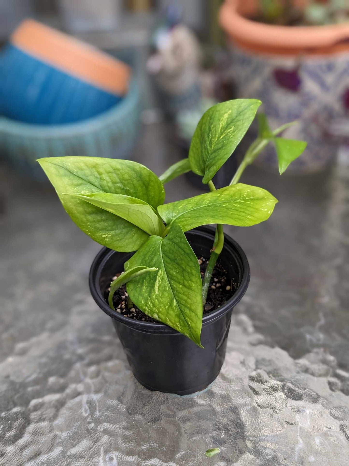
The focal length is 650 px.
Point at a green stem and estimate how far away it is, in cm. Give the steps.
Location: (213, 254)
Opposite edges: (204, 304), (212, 182)
Size in the image = √((212 − 204)² + (304 − 182)²) = 122 px
True size ≈ 8.3 cm
Distance = focal length × true size / size in the image = 650 × 8.3 / 122 = 44.2 cm
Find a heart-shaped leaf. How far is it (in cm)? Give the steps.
Location: (103, 182)
Opposite edges: (41, 158), (148, 236)
Size in the image = √((148 − 41)² + (236 − 158)²) = 132 px
True size ≈ 8.3 cm
Distance = focal length × true size / size in the image = 650 × 8.3 / 132 = 40.9 cm
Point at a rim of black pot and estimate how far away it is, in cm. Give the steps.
Location: (160, 325)
Opposite edges: (93, 298), (249, 277)
Size in the image = √((249 − 93)² + (298 − 277)²) = 157 px
True size ≈ 10.4 cm
Distance = focal length × true size / size in the image = 650 × 10.4 / 157 = 43.1 cm
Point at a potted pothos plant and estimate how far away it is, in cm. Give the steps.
Location: (171, 245)
Opposite edges: (150, 388), (210, 108)
Size in the image = √((210 − 150)² + (388 − 108)²) = 286 px
True size ≈ 18.1 cm
Distance = focal length × true size / size in the image = 650 × 18.1 / 286 = 41.1 cm
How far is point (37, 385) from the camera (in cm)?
51.6
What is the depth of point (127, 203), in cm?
39.0
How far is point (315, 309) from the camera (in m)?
0.562
